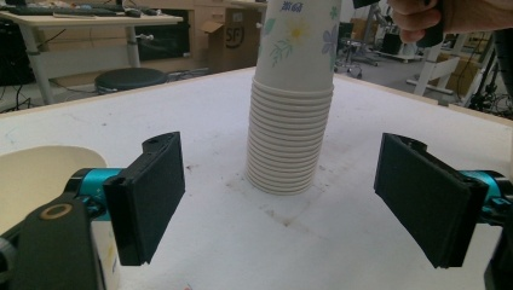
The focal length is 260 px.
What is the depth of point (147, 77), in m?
1.195
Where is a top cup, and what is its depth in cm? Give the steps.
Pixel: (300, 33)
Edge pixels: (262, 38), (335, 48)
Span in pixels = √((335 − 262)² + (48 − 38)²) = 74 px
Actual span ≈ 5.7 cm
Distance from the camera = focal length × actual span ÷ span in pixels = 260 × 5.7 ÷ 74 = 20.0 cm
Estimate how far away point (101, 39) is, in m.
1.836
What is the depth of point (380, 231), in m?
0.220
